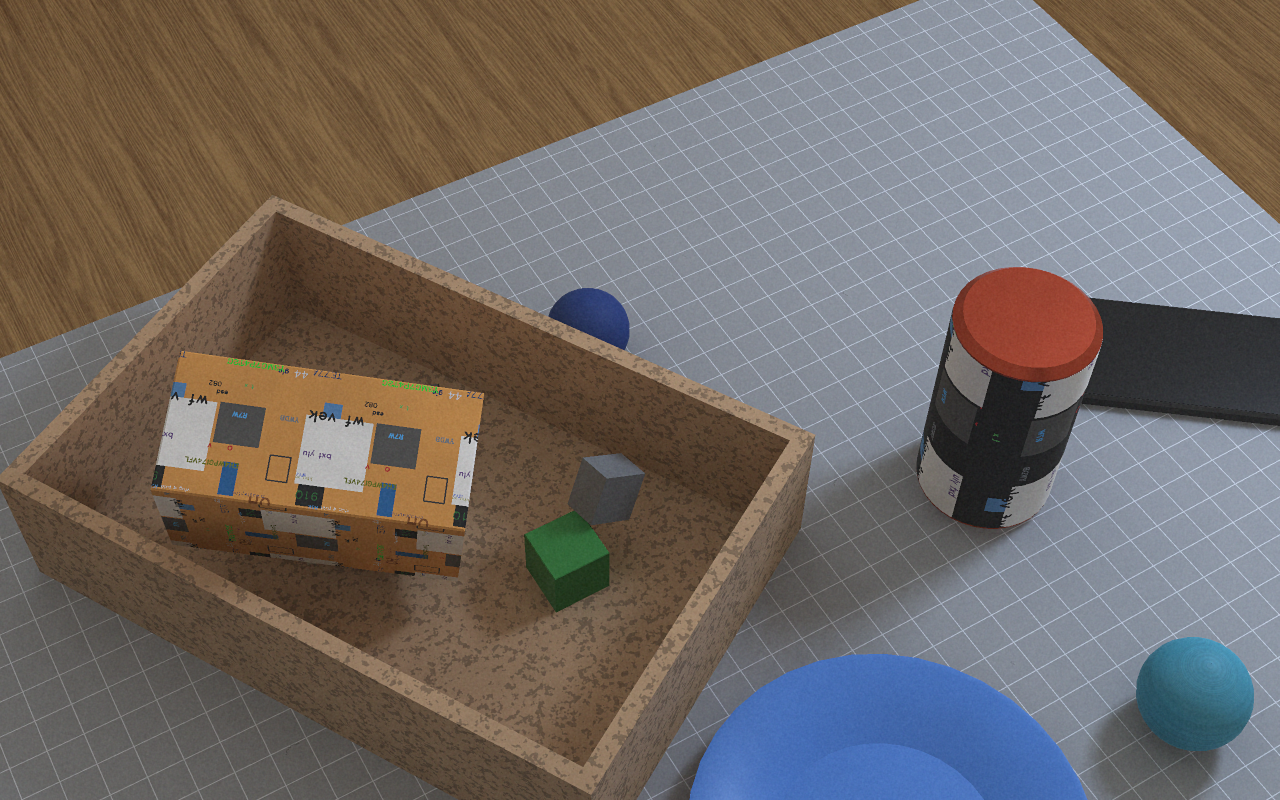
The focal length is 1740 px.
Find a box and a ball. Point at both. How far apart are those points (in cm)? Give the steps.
Box: pixel (317, 466), depth ≈ 71.9 cm
Ball: pixel (1195, 694), depth ≈ 73.6 cm
Difference across the image ≈ 38.1 cm
Depth difference = 73.6 - 71.9 = 1.7 cm
Straight-line distance = √(difference across the image² + depth difference²) = √(38.1² + 1.7²) = 38.1 cm
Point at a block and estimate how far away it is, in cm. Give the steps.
Position in the image: (606, 488)
Edges: (594, 524), (617, 454)
Size in the image = √((617 - 594)² + (524 - 454)²) = 74 px
Physical size ≈ 3.4 cm
Depth = focal length × physical size / size in the image = 1740 × 3.4 / 74 = 79.9 cm
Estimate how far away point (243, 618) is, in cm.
72.6
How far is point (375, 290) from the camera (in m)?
0.865
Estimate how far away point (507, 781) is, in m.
0.706
